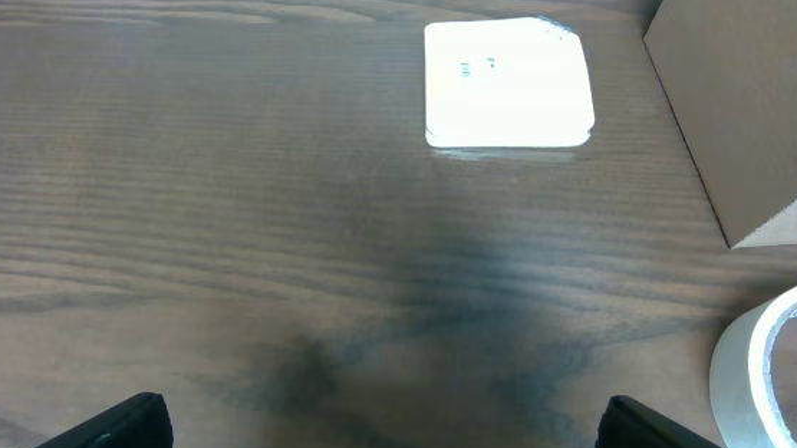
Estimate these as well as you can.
1. Hey, in this wrist-cam shot, is the box located at [741, 49] down or up from the white tape roll?
up
2. Is the white tape roll currently left of the gripper? Answer yes or no.
no
3. Determine whether the box located at [741, 49] must be displaced right or left in the image frame to align with the gripper.
left
